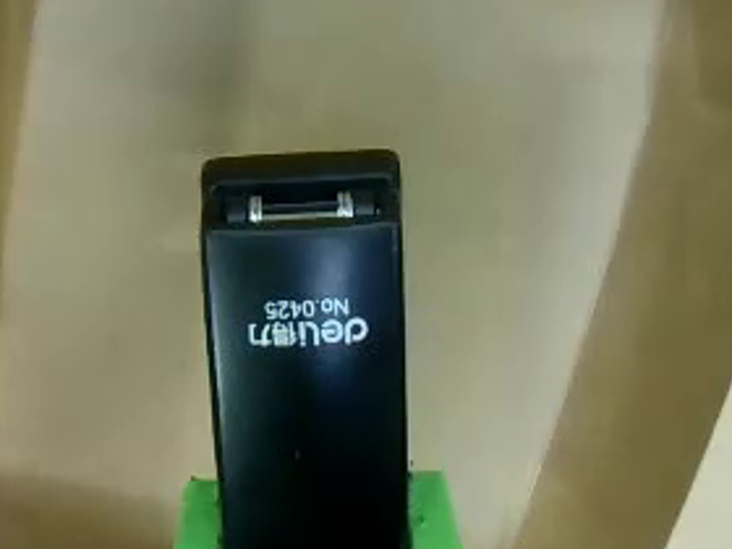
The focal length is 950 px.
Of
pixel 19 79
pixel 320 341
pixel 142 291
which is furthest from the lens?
pixel 142 291

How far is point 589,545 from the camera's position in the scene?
0.857 feet

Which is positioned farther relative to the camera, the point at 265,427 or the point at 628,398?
the point at 628,398

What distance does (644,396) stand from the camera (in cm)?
24.9

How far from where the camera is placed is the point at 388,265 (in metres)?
0.12

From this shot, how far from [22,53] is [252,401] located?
0.16m

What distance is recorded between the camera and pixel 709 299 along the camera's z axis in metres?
0.23

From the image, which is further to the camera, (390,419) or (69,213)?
(69,213)

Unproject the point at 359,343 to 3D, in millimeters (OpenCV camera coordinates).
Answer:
(-1, 9, 126)

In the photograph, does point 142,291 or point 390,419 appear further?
point 142,291

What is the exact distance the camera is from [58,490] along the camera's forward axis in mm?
291

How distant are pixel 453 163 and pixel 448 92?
2.1 cm

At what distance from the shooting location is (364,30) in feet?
0.85

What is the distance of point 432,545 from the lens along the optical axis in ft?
0.42

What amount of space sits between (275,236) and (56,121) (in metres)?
0.16

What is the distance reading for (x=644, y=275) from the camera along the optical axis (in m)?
0.26

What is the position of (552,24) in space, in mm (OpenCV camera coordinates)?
(55, -72, 263)

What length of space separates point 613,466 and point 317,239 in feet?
0.54

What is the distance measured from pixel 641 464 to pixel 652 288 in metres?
0.05

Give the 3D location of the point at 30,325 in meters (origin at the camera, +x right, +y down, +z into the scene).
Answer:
(-0.102, 0.016, 0.274)

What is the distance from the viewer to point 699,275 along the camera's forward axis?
0.23 m

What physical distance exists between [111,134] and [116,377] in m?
0.07

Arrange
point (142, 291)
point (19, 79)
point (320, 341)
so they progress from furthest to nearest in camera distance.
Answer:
point (142, 291), point (19, 79), point (320, 341)
